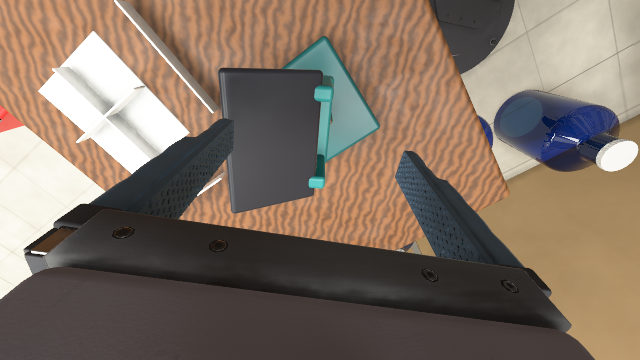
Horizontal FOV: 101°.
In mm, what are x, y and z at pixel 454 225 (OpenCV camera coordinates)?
(64, 22, 127)

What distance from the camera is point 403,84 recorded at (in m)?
0.456

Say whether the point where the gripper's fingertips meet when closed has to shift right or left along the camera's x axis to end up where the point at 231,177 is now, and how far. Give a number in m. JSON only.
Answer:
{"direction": "left", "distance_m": 0.095}

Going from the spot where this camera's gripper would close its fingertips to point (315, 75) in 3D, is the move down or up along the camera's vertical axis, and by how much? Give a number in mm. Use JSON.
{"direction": "up", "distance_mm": 88}

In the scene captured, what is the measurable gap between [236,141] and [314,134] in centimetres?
9.1

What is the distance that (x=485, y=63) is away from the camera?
1.173m

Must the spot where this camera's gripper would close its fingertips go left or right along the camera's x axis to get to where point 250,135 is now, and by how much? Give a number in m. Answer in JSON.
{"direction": "left", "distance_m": 0.071}

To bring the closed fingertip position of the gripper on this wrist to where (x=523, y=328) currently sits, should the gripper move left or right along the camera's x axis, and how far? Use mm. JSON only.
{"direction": "right", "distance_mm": 50}

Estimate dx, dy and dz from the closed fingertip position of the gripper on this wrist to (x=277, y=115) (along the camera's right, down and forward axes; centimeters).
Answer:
(-4.4, -4.5, 7.7)

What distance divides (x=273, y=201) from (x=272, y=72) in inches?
5.87

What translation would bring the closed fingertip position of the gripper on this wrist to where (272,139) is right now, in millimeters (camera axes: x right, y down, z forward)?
(-51, -21, 87)

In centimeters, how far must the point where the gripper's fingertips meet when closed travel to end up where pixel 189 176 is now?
10.0

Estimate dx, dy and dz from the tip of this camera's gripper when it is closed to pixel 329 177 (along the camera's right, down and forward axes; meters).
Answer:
(0.020, 0.018, 0.333)

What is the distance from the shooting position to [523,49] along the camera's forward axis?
1.147 metres

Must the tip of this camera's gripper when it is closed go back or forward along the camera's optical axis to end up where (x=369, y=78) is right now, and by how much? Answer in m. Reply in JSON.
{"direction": "forward", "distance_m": 0.245}

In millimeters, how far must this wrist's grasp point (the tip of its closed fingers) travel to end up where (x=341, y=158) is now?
317

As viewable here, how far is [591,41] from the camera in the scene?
3.712ft

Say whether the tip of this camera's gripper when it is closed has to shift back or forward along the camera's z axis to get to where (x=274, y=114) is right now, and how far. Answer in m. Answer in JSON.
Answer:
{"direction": "forward", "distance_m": 0.075}

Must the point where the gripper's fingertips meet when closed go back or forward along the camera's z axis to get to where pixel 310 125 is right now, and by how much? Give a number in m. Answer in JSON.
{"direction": "forward", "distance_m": 0.103}

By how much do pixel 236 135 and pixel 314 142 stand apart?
0.093m
